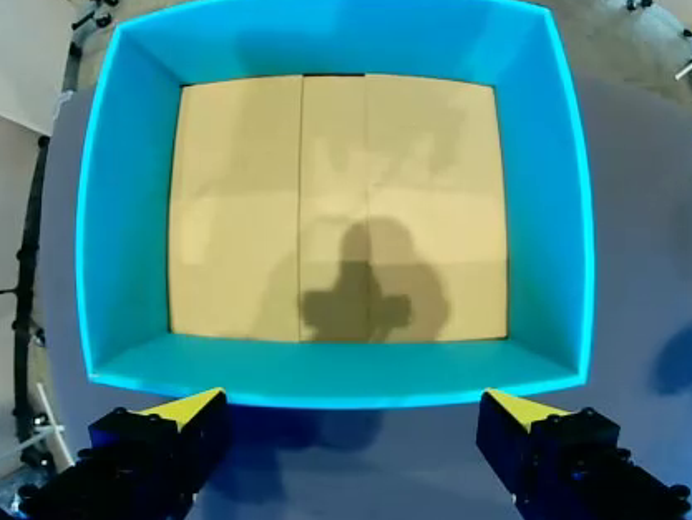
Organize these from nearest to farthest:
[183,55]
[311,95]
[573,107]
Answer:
[573,107] → [183,55] → [311,95]

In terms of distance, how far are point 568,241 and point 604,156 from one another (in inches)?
8.91

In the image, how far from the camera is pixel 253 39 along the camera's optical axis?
266mm

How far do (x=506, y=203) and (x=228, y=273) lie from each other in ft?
0.96

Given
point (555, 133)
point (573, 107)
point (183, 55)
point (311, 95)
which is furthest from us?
point (311, 95)

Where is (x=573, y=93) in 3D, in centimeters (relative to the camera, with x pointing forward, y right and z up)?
(20.1, 17.0, 12.6)

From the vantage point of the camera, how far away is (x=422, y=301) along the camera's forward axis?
336mm

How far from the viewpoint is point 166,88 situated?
12.18 inches

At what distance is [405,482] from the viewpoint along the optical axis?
0.34 m

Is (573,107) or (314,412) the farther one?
(314,412)

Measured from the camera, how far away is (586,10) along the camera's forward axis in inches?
43.32

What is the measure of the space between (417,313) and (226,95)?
12.11 inches

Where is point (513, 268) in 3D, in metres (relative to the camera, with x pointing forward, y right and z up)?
(0.323, 0.167, -0.008)

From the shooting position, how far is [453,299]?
335mm

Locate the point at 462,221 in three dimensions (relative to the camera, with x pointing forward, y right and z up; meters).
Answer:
(0.335, 0.115, 0.038)

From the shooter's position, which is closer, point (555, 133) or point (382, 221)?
point (555, 133)

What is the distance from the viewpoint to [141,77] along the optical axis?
0.854 feet

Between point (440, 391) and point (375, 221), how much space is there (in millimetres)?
181

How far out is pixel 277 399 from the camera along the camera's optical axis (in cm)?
20.3

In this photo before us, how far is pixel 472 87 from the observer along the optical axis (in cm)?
33.4

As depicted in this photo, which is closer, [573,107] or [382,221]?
[573,107]

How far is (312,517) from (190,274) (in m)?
0.32

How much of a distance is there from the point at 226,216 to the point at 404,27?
24.8 centimetres
